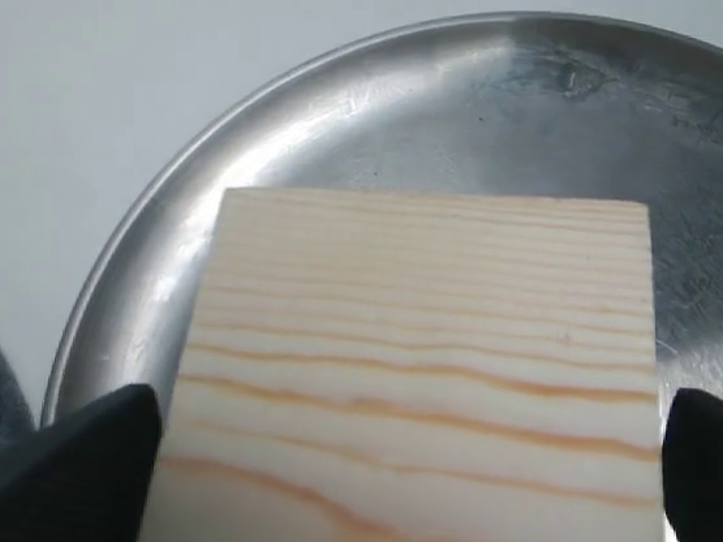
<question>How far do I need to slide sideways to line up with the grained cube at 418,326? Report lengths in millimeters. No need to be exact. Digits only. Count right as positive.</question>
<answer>1</answer>
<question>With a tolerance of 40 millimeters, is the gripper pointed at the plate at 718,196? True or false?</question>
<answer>false</answer>
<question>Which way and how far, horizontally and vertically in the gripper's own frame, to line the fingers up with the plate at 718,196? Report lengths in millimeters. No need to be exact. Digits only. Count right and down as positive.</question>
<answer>[101, -28]</answer>
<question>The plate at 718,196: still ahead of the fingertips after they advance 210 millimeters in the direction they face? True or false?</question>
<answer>false</answer>
